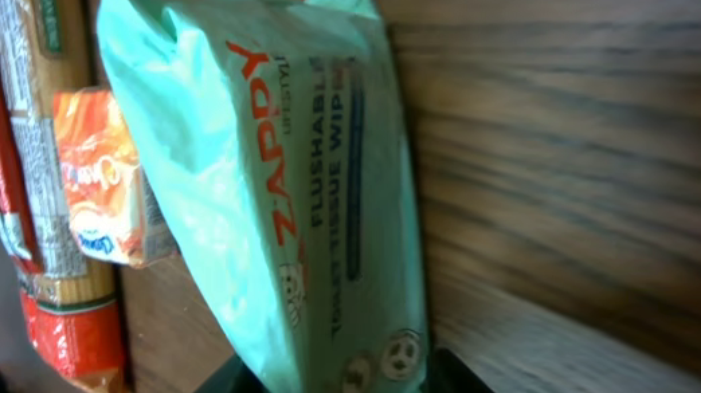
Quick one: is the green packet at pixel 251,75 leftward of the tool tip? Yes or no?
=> yes
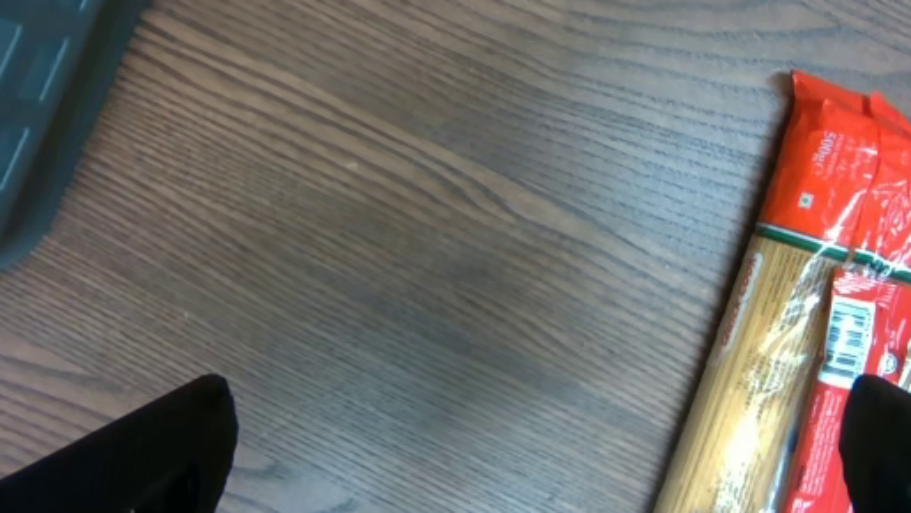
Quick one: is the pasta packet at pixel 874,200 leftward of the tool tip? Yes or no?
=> no
